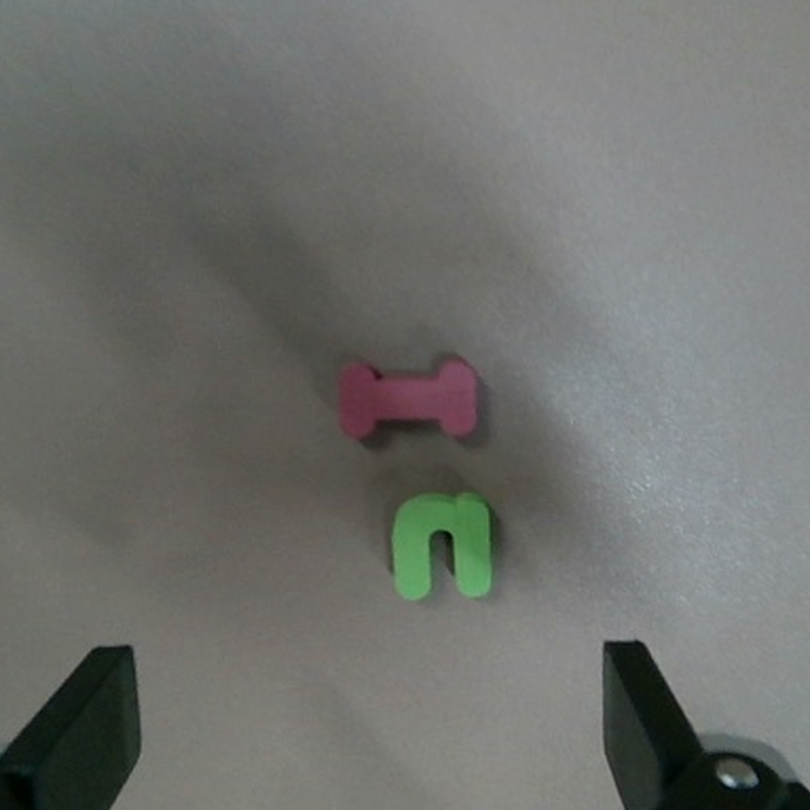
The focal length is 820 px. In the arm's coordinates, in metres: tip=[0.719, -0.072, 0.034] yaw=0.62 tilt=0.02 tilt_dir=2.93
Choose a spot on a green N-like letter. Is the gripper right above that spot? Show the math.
Green N-like letter: pixel (459, 514)
Where the gripper would land: (382, 584)
Gap right in the picture ~ 0.019 m
Gap up in the picture ~ 0.020 m
Picture right, in the arm's axes = (cos(yaw), sin(yaw)) = (cos(0.62), sin(0.62)) = (0.814, 0.581)
Picture up, in the arm's axes = (-sin(yaw), cos(yaw)) = (-0.581, 0.814)
Move = gap right * picture right + gap up * picture up = 0.019 * (0.814, 0.581) + 0.020 * (-0.581, 0.814) = (0.004, 0.027) m
Target = tip + move = (0.719, -0.072) + (0.004, 0.027) = (0.723, -0.045) m
Distance to move = sqrt(0.004**2 + 0.027**2) = 0.027 m
Lined up (within 0.02 m)? 0.027 >= 0.02, so no
